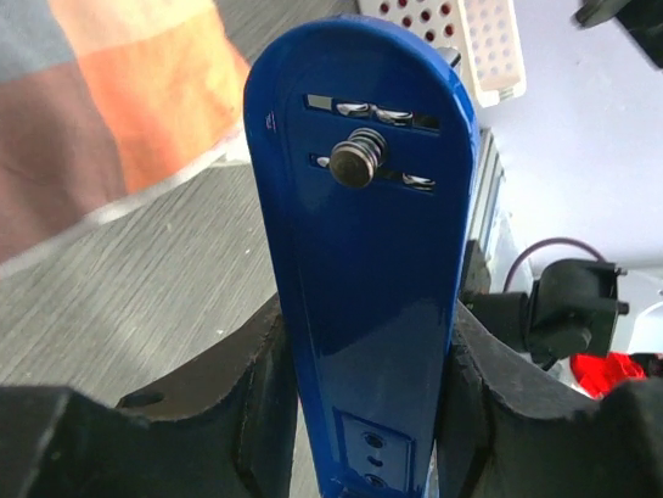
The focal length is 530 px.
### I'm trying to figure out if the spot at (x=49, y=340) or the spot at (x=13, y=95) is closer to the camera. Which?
The spot at (x=13, y=95)

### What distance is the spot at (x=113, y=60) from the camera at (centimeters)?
~12.6 cm

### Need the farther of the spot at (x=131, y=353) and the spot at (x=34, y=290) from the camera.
The spot at (x=131, y=353)

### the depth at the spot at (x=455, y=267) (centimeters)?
~8.7 cm

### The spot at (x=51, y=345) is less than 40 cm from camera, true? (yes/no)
Yes

